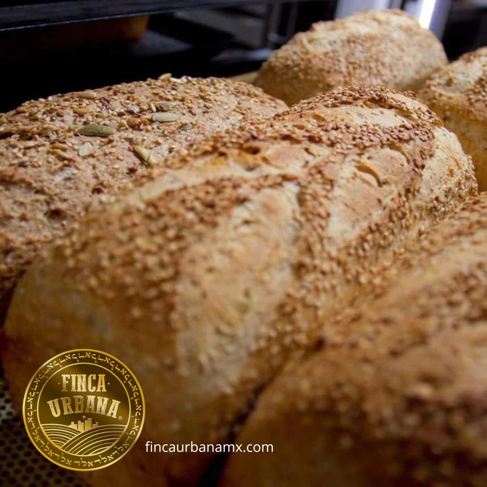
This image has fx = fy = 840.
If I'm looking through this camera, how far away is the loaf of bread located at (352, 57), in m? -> 0.581 m
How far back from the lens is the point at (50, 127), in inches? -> 15.7 in
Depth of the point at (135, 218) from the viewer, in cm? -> 32.4 cm
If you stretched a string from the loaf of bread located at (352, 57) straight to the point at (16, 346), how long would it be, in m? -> 0.344 m
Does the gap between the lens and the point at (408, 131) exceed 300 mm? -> yes
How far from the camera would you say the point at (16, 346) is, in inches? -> 13.0 in
